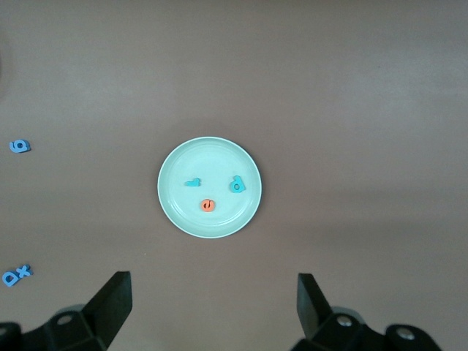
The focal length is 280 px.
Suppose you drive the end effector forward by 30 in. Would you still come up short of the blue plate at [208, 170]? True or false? False
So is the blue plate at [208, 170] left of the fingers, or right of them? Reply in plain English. Left.
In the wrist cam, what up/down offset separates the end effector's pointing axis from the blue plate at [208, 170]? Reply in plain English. Around 1.1 in up, I think.
